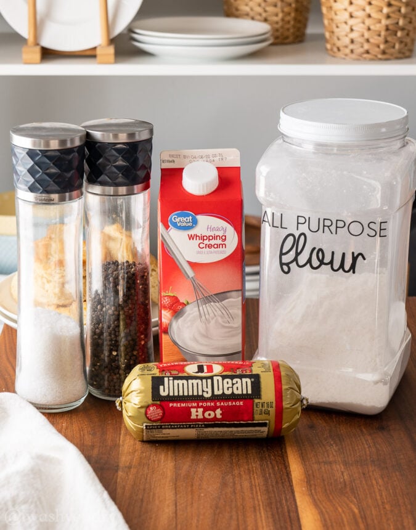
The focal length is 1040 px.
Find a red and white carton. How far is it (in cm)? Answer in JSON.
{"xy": [200, 256], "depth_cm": 93.8}
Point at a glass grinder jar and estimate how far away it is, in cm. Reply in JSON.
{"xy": [50, 265], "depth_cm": 90.3}
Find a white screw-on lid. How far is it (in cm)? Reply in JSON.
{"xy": [342, 120], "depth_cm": 89.1}
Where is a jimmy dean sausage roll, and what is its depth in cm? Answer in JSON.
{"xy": [211, 399], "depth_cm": 87.7}
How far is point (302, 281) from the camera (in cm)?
92.1
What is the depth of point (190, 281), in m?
0.949
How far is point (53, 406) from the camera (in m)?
0.940
